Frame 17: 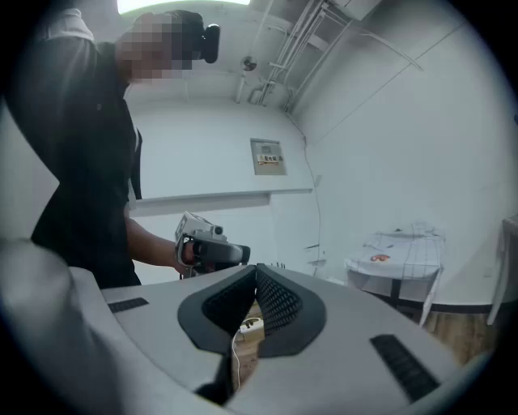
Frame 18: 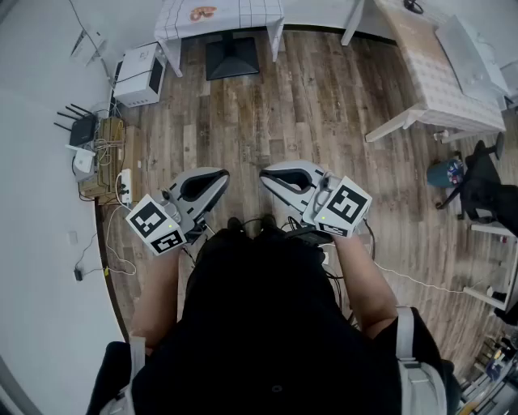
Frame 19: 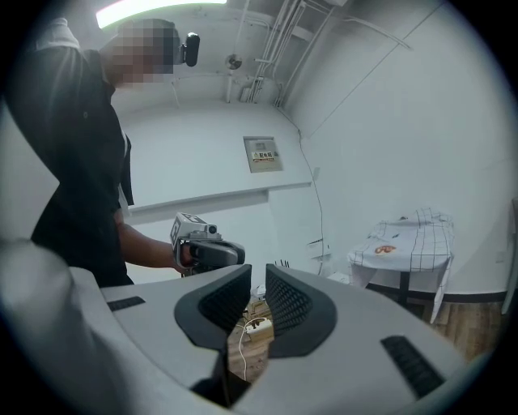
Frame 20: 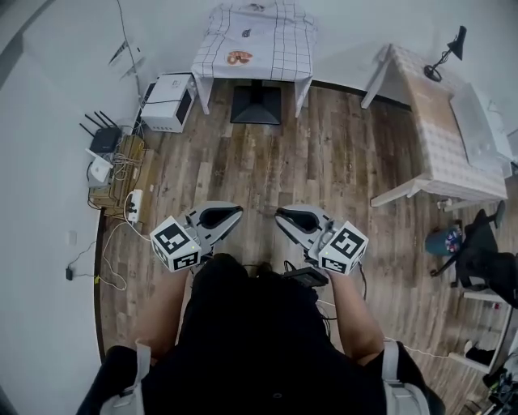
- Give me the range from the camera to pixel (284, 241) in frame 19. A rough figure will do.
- 1.4 m
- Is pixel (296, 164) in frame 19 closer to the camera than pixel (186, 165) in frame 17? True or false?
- false
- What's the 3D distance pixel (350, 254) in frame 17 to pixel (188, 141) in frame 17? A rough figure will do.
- 2.4 m
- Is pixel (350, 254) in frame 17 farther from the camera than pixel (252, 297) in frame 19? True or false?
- true
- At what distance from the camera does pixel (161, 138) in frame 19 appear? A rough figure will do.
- 1.2 m
